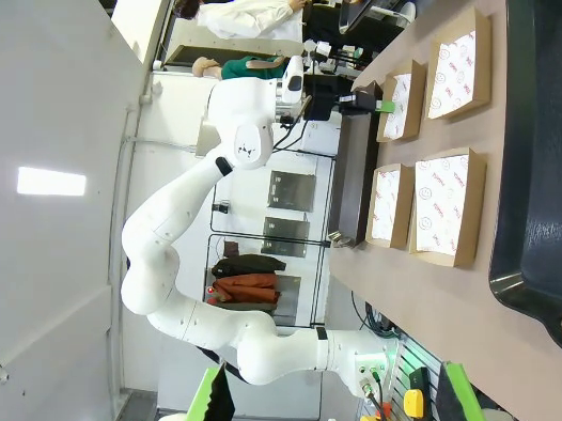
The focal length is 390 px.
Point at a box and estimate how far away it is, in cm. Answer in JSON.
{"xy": [463, 221], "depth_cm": 44.0}
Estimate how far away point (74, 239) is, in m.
2.825
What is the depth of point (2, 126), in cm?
152.7
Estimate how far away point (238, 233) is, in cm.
429.3
